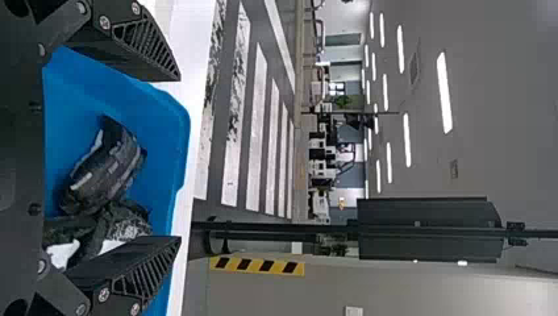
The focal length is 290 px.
point (432, 105) or point (250, 175) nearer camera:
point (250, 175)
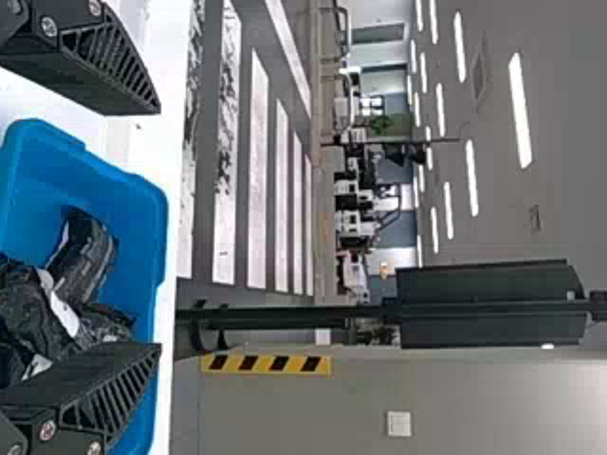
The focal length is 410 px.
point (268, 385) or point (0, 74) nearer camera:
point (0, 74)
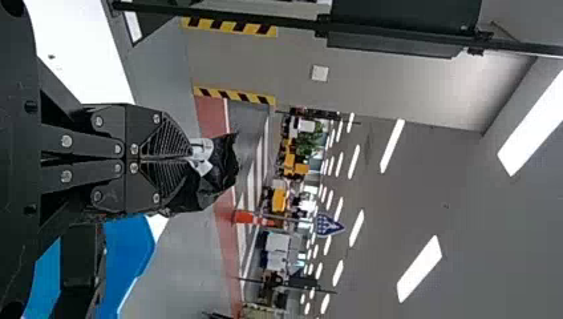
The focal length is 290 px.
point (306, 47) or point (306, 130) nearer camera:
point (306, 47)
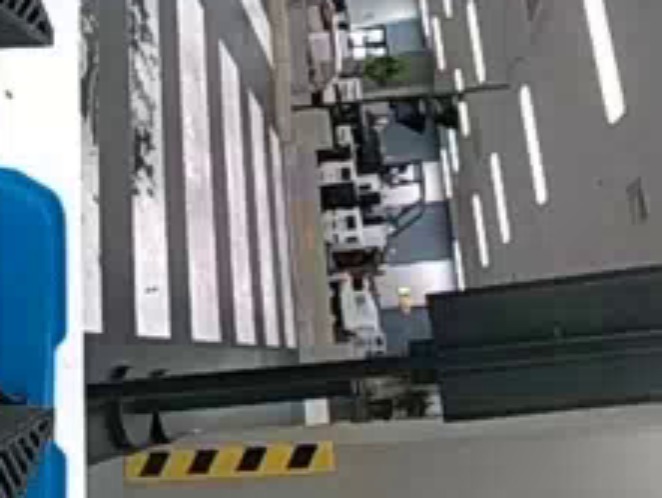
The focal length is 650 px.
point (244, 322) or point (142, 280) nearer camera:
point (142, 280)
